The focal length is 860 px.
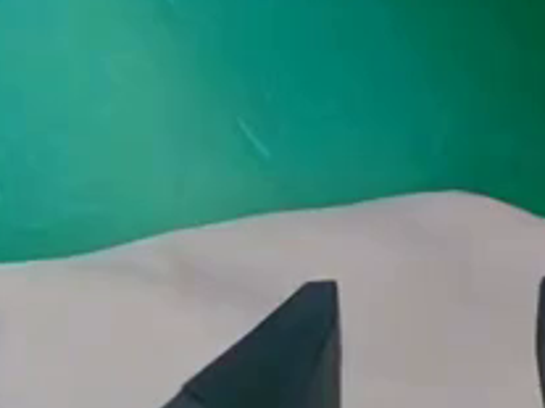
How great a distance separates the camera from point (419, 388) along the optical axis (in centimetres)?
28.1

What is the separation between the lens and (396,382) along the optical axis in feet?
0.917

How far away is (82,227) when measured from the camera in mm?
267

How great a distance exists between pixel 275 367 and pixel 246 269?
0.595 feet

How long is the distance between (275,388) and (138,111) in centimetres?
21.3

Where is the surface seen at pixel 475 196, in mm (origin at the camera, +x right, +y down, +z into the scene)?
(70, -3, 290)

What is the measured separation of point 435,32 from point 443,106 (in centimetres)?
2.8

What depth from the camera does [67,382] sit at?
22.8 centimetres

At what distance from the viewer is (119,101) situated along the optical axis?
27.8 centimetres

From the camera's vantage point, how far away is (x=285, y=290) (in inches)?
10.36

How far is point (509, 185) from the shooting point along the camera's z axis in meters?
0.301

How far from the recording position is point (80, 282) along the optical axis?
0.785ft

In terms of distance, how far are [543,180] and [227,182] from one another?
0.116 metres

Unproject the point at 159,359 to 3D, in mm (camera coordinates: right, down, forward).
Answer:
(-30, 42, 235)

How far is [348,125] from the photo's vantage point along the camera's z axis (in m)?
0.292

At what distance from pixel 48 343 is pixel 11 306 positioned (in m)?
0.014

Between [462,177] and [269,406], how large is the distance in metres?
0.238

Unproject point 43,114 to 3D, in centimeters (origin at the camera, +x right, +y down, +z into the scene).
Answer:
(-7.0, -2.8, 27.2)
